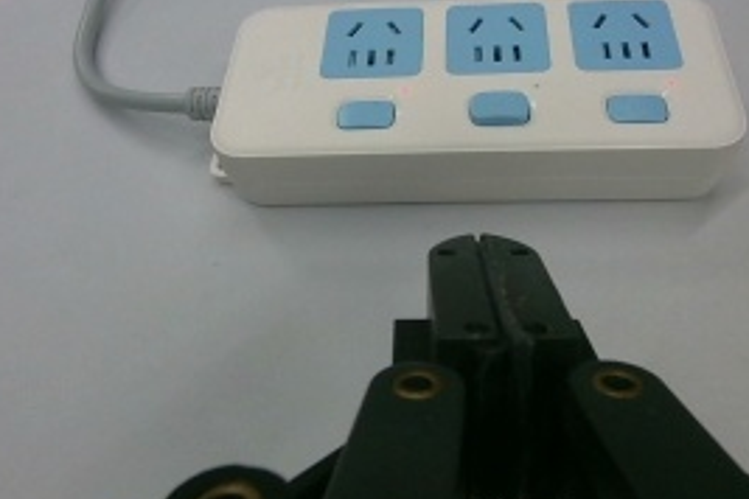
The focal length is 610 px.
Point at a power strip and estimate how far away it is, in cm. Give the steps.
Pixel: (559, 96)
Endpoints: (219, 103), (738, 95)
Apparent span = √((738 - 219)² + (103 - 95)²) = 519 px
True span ≈ 16.5 cm
Distance from the camera = focal length · true span / apparent span = 610 · 16.5 / 519 = 19.4 cm
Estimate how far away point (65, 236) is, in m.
0.210
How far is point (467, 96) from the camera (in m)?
0.192
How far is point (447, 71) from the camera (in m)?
0.198
